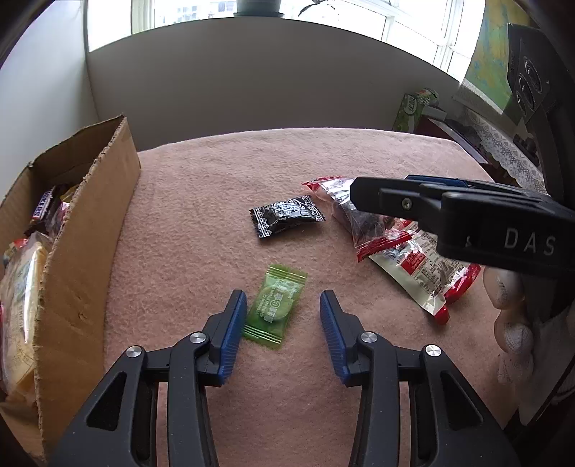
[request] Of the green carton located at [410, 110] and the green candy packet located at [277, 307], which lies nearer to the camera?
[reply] The green candy packet
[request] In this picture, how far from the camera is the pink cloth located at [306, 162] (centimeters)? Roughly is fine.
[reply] 21 centimeters
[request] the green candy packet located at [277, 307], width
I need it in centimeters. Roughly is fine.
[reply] 2 centimeters
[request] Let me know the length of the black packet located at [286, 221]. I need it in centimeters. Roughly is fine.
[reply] 5 centimeters
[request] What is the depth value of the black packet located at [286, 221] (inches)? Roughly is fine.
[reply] 6 inches
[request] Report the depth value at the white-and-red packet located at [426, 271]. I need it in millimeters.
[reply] 131 millimeters
